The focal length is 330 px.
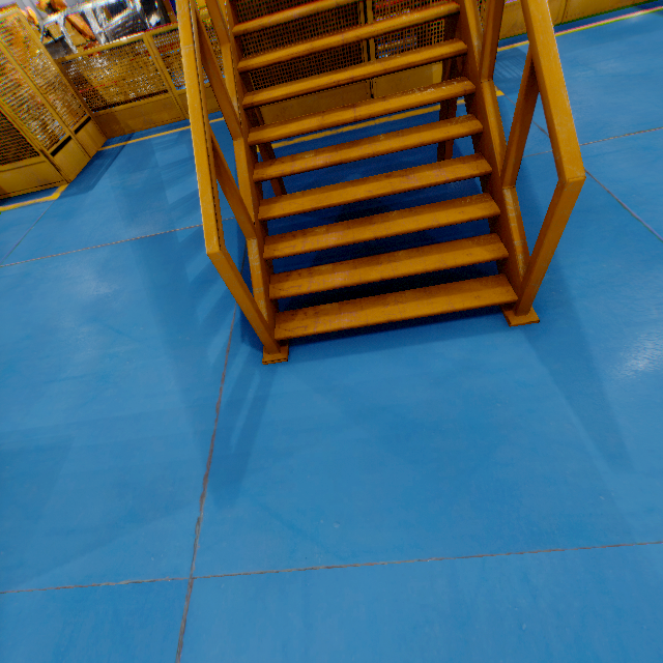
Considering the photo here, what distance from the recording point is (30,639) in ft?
6.70

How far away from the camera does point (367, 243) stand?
3688 mm

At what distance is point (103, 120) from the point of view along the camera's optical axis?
7.46m

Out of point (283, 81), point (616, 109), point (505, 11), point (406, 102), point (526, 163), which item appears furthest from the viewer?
point (505, 11)

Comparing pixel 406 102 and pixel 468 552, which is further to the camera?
pixel 406 102

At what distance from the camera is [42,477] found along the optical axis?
271cm

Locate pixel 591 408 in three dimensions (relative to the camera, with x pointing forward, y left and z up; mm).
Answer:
(2221, -1738, -517)

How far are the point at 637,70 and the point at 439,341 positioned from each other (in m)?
5.71

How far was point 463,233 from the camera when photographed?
3.49 metres

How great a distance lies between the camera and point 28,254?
5.07m

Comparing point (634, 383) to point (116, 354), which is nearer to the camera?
point (634, 383)

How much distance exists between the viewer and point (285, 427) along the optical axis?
2.56 m

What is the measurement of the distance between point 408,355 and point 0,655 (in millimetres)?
3273

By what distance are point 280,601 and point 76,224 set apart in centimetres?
614

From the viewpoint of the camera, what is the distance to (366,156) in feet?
9.48

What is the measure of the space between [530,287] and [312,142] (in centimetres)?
454

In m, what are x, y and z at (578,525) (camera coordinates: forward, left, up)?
(1.87, -1.39, -1.09)

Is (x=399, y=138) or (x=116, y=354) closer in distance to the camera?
(x=399, y=138)

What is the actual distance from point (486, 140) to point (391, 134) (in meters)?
0.81

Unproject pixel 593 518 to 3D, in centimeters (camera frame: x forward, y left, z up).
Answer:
(187, -148, -106)

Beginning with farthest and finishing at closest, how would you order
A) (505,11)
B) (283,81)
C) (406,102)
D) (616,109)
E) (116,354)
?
(505,11) > (283,81) > (616,109) > (116,354) > (406,102)

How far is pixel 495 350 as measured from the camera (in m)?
2.61

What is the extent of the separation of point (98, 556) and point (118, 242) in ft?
13.2
